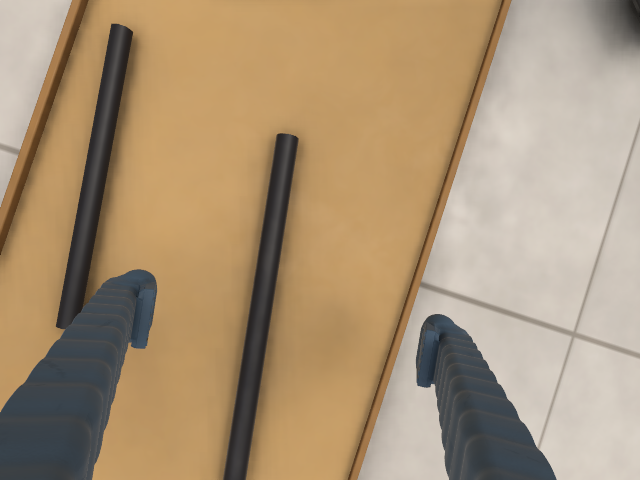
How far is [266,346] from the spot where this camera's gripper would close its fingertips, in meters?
0.105

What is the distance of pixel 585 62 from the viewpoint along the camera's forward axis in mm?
452

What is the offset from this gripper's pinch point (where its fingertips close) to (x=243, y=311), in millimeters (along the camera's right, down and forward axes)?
(-53, 9, 101)

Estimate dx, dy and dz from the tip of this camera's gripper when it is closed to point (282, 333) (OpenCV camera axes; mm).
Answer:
(-15, 32, 104)

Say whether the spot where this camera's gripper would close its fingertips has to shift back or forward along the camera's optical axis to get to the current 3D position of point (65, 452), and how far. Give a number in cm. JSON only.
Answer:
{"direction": "back", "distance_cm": 21.1}

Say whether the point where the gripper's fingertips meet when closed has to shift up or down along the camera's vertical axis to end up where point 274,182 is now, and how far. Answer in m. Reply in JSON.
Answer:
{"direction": "up", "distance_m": 0.116}

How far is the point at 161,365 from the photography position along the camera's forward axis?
0.390 metres

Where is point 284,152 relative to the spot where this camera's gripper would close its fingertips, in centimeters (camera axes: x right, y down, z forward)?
(-1.1, -14.5, 8.2)

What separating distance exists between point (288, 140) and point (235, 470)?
314mm

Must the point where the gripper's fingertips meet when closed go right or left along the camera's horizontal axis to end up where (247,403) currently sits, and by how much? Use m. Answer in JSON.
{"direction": "left", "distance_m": 0.046}

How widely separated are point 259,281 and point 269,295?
1.6 centimetres

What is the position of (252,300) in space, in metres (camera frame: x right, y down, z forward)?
(-0.064, 0.058, 0.381)

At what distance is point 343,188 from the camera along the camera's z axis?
0.404m

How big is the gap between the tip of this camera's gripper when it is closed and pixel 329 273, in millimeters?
116

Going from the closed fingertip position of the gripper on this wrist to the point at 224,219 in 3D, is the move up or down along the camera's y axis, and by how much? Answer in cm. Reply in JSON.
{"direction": "up", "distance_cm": 8.2}

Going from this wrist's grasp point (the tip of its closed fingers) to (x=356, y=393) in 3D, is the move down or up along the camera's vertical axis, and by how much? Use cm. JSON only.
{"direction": "down", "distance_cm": 9.4}

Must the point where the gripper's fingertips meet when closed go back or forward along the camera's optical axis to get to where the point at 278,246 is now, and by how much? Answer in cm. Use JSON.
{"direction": "forward", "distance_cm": 8.5}

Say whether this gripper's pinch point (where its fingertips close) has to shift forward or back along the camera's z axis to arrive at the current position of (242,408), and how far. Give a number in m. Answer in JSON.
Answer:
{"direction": "forward", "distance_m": 0.080}

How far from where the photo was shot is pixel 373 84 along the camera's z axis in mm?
406
